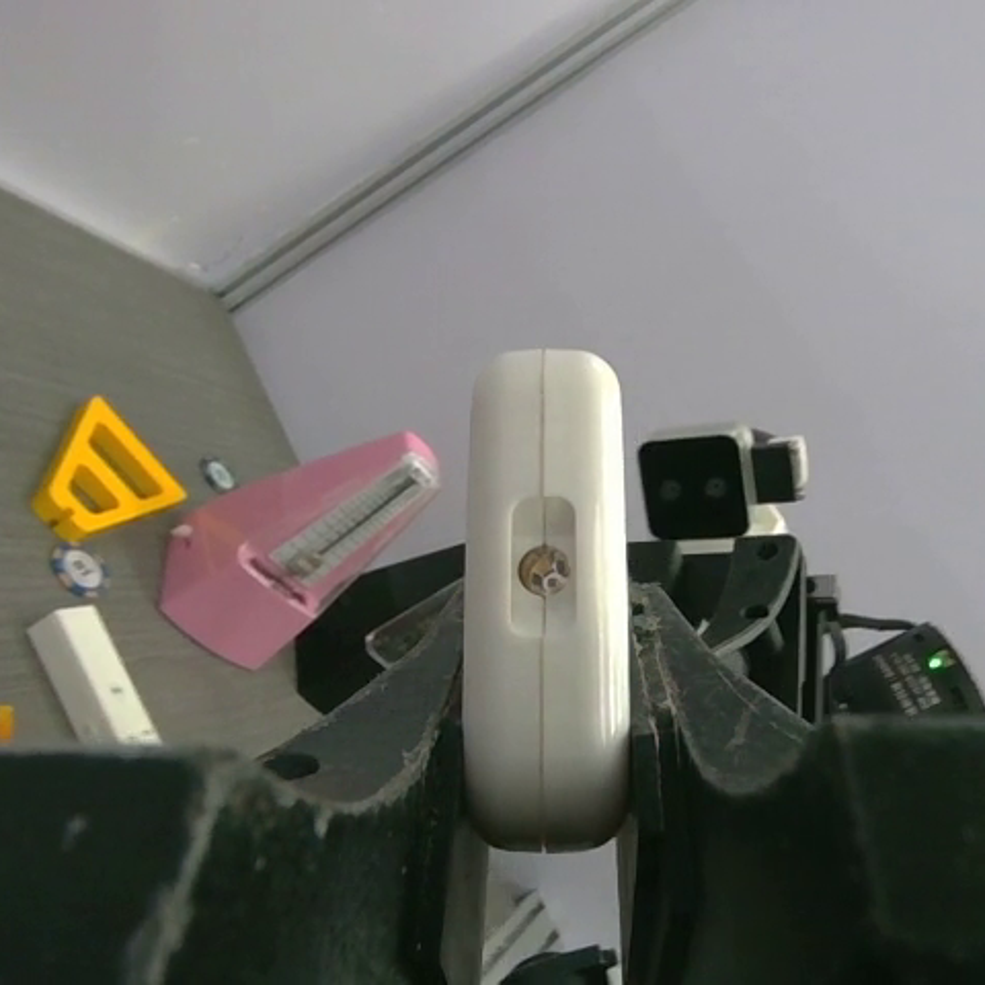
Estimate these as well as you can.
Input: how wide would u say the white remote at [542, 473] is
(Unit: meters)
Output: 0.018
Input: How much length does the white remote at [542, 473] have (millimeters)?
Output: 57
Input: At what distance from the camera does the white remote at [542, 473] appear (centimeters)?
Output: 10.2
